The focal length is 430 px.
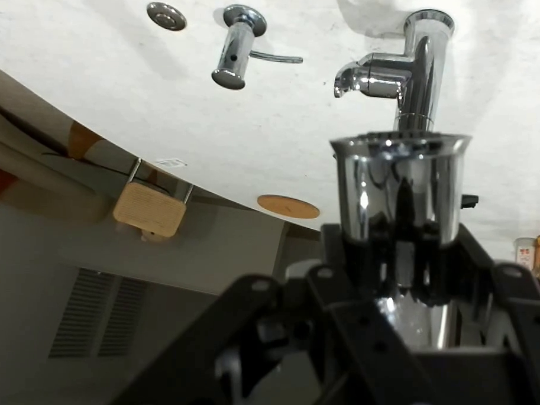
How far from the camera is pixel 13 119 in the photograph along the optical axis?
165.69 inches

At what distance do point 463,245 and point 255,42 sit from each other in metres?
0.459

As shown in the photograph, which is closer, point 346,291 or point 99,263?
point 346,291

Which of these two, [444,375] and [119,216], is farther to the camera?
[119,216]

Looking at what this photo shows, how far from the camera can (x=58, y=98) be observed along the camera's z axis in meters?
0.893

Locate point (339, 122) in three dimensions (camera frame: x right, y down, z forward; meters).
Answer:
(0.113, -0.130, 0.696)

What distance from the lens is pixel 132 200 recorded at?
123.04 inches

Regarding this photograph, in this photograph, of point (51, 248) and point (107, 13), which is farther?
point (51, 248)

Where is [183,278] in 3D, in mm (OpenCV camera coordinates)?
(-1168, 1046, 6082)

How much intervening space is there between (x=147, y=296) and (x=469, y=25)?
8.273 meters

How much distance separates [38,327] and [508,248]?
620.7 cm

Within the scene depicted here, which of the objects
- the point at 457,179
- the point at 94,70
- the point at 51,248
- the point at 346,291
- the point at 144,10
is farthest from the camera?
the point at 51,248

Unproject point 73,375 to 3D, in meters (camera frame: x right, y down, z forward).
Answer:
(-2.876, 2.553, 6.722)

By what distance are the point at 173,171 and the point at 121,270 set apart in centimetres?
540.6

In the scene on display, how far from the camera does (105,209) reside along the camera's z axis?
17.660 ft

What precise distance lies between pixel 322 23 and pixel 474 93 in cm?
21.4

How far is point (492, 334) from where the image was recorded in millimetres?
112

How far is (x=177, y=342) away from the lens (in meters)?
0.097

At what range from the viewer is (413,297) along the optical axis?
14.7 cm

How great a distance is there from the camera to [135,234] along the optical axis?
602.6 centimetres

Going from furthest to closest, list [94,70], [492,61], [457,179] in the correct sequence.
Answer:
[94,70], [492,61], [457,179]

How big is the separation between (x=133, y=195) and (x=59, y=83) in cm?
241.9

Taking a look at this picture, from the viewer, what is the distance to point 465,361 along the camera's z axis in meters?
0.089
